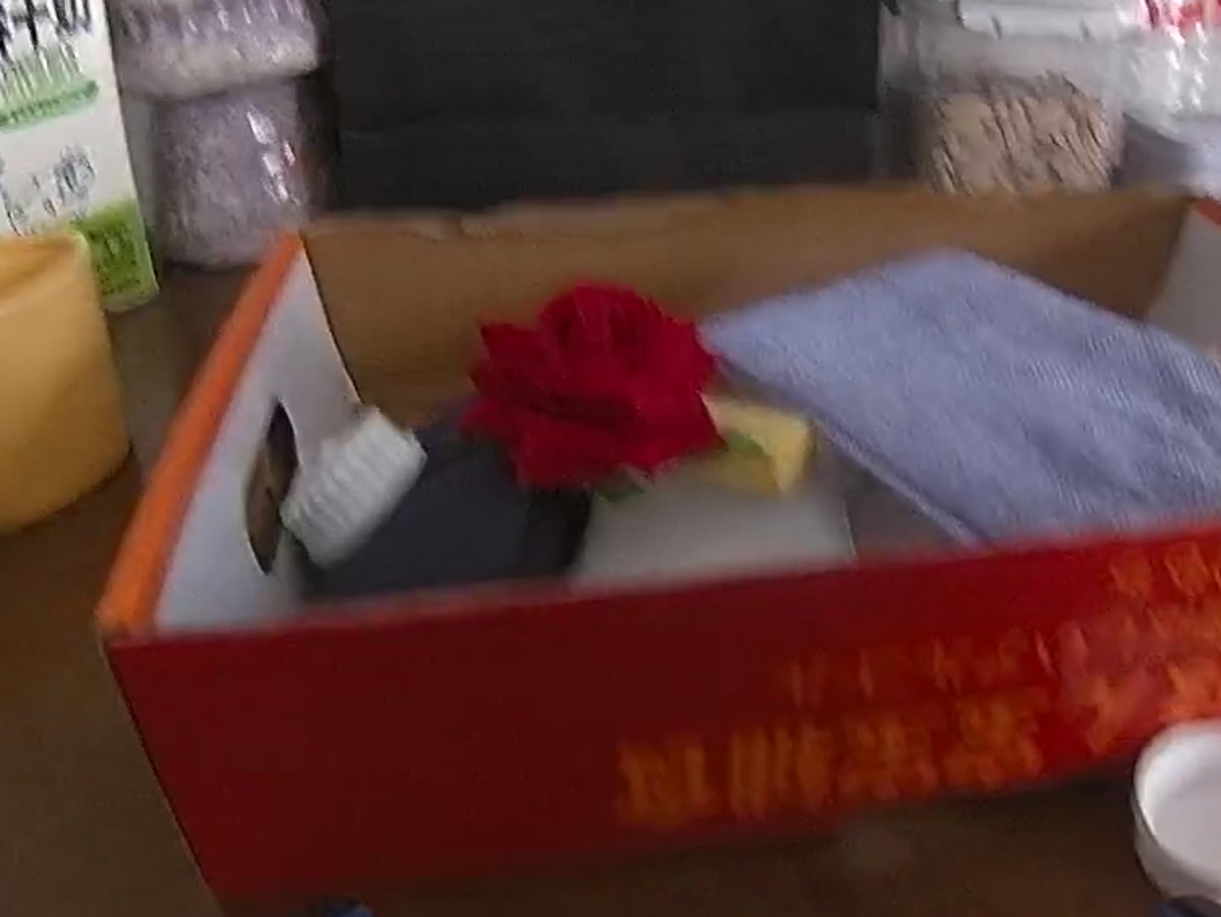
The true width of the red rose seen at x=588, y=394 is 5.8 centimetres.
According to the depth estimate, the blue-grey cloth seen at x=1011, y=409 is 28.4 centimetres from the camera.
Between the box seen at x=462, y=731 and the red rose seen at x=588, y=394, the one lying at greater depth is the red rose.
